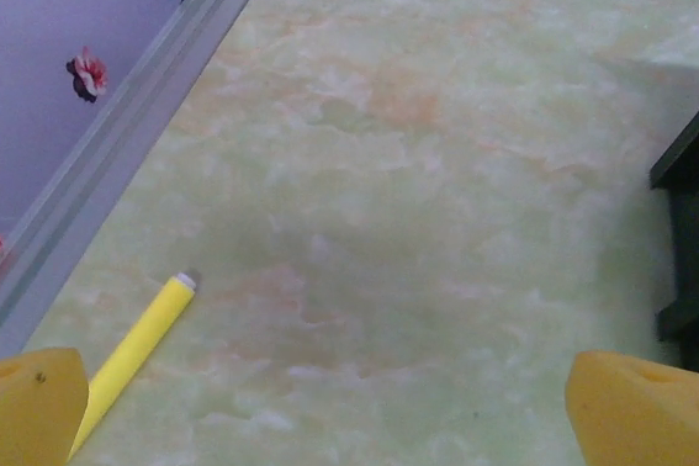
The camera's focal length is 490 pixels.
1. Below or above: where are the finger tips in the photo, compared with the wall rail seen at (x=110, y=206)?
Below
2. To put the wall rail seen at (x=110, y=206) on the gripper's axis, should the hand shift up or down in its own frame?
Down
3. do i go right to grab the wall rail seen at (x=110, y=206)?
No
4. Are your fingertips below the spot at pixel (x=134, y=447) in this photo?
No
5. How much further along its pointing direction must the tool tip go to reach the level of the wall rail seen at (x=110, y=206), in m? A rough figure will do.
0.19 metres
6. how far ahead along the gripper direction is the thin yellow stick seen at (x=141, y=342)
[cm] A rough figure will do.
10 centimetres
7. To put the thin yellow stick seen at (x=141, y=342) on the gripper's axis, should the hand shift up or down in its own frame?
Down
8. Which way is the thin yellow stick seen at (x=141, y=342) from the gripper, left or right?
Left
